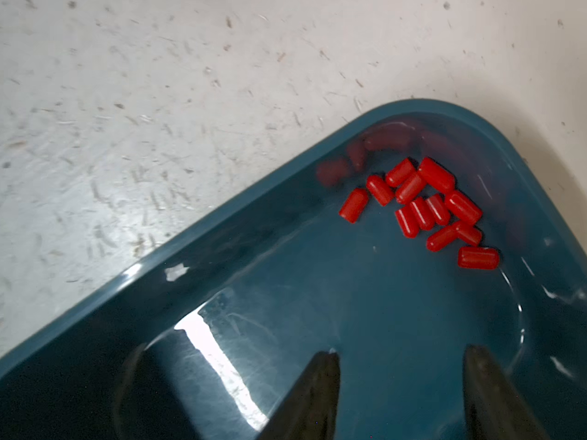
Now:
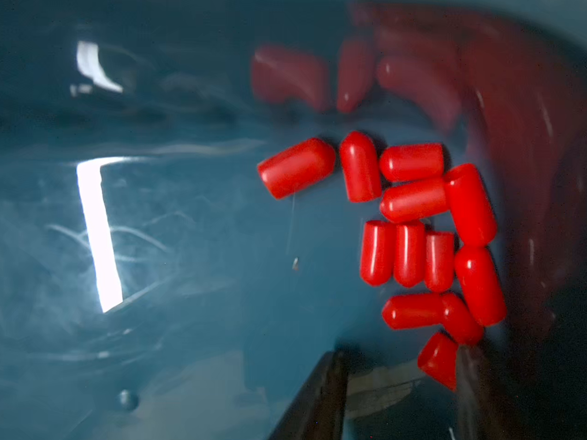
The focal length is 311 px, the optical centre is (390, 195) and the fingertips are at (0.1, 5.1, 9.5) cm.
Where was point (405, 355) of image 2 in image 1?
[451, 263]
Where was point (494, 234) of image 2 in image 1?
[455, 181]
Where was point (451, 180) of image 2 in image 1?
[419, 169]
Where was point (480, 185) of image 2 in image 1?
[435, 163]
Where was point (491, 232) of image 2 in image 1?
[449, 181]
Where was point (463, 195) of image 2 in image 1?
[428, 172]
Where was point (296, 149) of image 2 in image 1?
[350, 197]
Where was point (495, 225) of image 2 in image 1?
[453, 177]
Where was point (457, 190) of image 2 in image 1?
[424, 171]
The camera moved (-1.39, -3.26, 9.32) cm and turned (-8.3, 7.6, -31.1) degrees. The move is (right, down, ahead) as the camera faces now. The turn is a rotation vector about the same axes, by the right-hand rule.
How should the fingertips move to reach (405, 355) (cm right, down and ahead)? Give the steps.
Same point in image 1: (451, 263)
Lens distortion: small
With the camera's turn undone = (451, 263) rotated by (8.3, -7.6, 31.1) degrees = (379, 229)
Parallax in y = 229 - 355 = -126 px
Pixels from centre = 229 - 195 = 34 px
Depth = (focal length * move down - pixels from centre * move ahead) / parallax = (311 * (-3.26) - 34 * 9.32) / (-126) = (-1013.86 - 316.88) / (-126) = -1330.74 / (-126) = 10.6 cm
Right of the camera ~ 0.5 cm
Down from the camera ~ 5.1 cm
Offset = (right, down, depth) - fingertips = (0.5, 5.1, 10.6) - (0.1, 5.1, 9.5) = (0.4, 0.0, 1.1) cm
Between the fingers? maybe
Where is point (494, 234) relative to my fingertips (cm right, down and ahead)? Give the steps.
Same point in image 1: (455, 181)
Lens distortion: small
With the camera's turn undone = (455, 181) rotated by (8.3, -7.6, 31.1) degrees = (425, 163)
Parallax in y = 163 - 234 = -71 px
Pixels from centre = 163 - 195 = -32 px
Depth = (focal length * move down - pixels from centre * move ahead) / parallax = (311 * (-3.26) - (-32) * 9.32) / (-71) = (-1013.86 - (-298.24)) / (-71) = -715.62 / (-71) = 10.1 cm
Right of the camera = (x - centre x) * depth / focal length = (494 - 390) * 10.1 / 311 = 3.4 cm
Down from the camera = (y - centre y) * depth / focal length = (234 - 195) * 10.1 / 311 = 1.3 cm
Offset = (right, down, depth) - fingertips = (3.4, 1.3, 10.1) - (0.1, 5.1, 9.5) = (3.3, -3.8, 0.6) cm
Between the fingers? no
